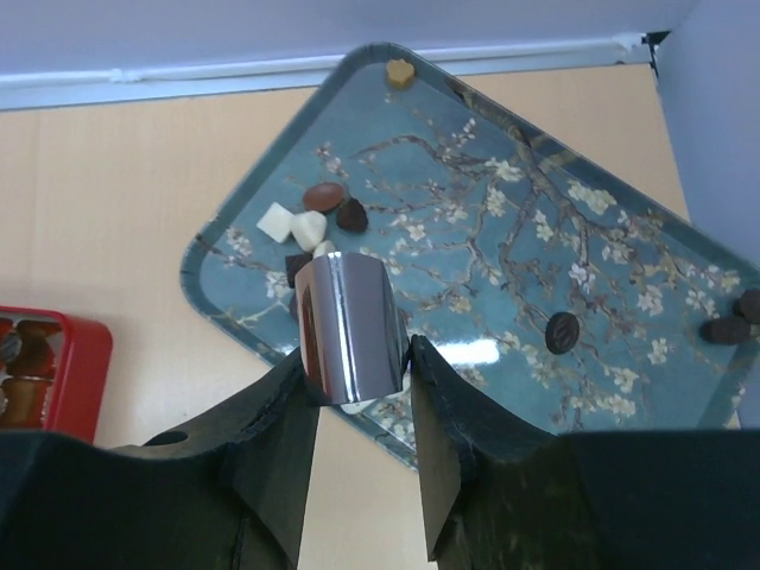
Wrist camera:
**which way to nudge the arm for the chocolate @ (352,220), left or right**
Left.

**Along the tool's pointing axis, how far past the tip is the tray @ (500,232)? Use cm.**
22.4 cm.

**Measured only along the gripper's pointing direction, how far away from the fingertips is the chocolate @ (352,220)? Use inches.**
8.7 in.

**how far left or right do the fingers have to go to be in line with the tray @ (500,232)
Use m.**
Right: 0.111 m.

